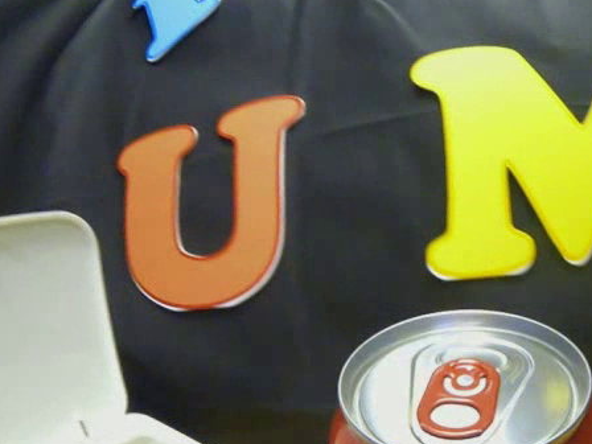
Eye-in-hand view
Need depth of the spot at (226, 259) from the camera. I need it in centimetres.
Maybe 53.4 centimetres.
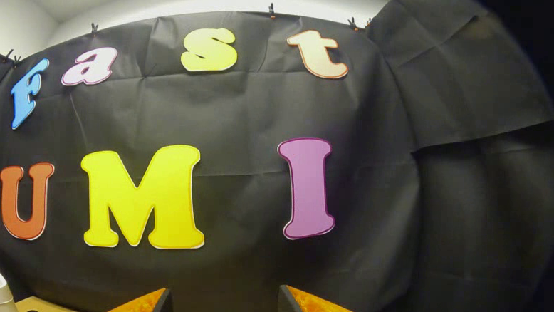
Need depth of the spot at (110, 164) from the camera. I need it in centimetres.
Maybe 51.2 centimetres.
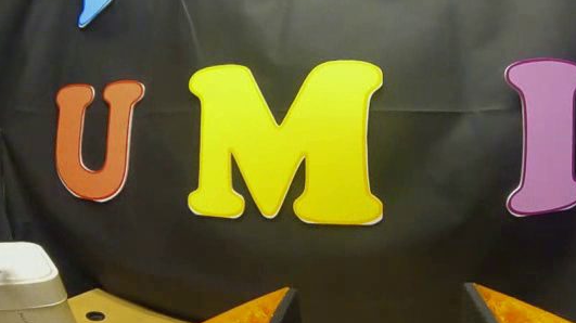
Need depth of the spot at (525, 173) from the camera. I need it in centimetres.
Maybe 46.7 centimetres.
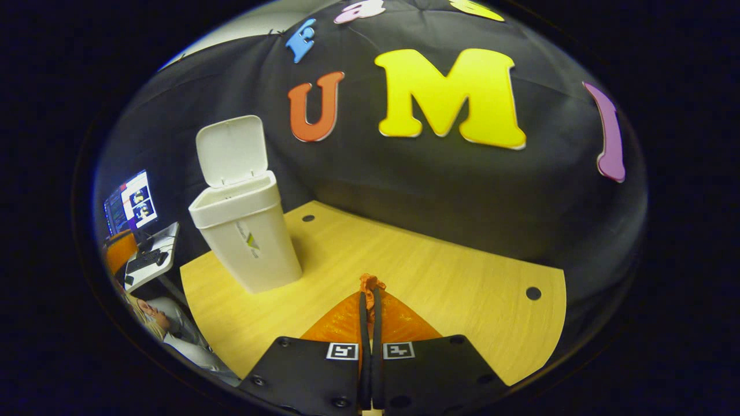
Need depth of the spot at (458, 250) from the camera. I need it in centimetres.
Maybe 52.1 centimetres.
